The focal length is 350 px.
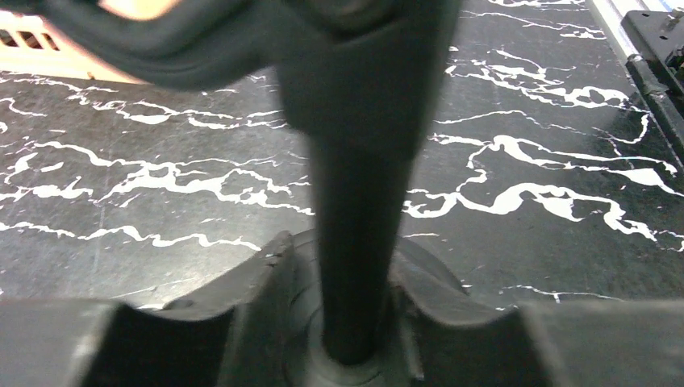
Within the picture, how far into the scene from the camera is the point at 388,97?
0.04 metres

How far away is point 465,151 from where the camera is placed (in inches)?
8.53

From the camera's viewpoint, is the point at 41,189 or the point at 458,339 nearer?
the point at 458,339

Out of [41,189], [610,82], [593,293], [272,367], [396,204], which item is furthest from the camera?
[610,82]

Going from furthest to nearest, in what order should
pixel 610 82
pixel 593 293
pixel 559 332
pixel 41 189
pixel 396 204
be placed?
1. pixel 610 82
2. pixel 41 189
3. pixel 593 293
4. pixel 396 204
5. pixel 559 332

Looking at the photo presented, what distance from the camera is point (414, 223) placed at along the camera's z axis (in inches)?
7.27

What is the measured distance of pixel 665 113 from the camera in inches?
9.22

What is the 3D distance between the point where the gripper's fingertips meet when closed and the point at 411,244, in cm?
4.7

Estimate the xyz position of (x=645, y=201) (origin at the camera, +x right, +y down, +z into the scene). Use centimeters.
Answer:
(17.2, 0.2, 19.1)

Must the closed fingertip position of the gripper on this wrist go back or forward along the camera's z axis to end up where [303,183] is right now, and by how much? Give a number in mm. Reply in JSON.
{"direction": "forward", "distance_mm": 54}

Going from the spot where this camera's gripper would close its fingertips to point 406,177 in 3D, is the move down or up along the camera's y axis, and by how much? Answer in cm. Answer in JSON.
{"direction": "up", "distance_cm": 2.1}

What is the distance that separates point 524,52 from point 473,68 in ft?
0.17

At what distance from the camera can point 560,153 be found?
8.43 inches

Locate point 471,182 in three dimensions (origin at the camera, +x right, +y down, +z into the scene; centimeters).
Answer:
(7.8, -0.8, 20.1)

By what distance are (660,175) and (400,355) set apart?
0.22m

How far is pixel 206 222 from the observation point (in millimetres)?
187

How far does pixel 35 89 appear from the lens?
0.26m

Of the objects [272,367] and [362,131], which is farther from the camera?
[272,367]

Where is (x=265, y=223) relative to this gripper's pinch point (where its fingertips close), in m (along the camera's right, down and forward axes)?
(-0.035, -0.004, 0.036)

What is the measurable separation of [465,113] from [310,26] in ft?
0.73

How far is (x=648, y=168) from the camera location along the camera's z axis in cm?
20.6

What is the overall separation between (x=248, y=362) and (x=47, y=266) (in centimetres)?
16.1

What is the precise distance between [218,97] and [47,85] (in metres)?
0.14

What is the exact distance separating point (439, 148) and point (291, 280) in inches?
5.19

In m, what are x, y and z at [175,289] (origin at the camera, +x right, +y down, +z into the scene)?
(-0.076, 0.044, 0.164)

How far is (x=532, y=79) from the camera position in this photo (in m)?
0.26
